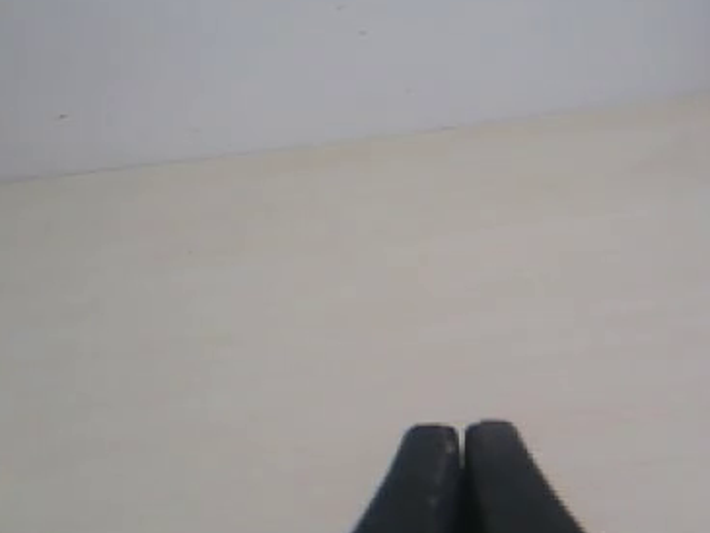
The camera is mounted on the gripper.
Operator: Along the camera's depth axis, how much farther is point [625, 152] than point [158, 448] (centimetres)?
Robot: Depth difference is 20.4 cm.
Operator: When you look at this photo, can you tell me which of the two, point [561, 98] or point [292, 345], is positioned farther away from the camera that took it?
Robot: Point [561, 98] sits farther back.
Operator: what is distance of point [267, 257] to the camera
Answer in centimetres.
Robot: About 56.1 cm from the camera.
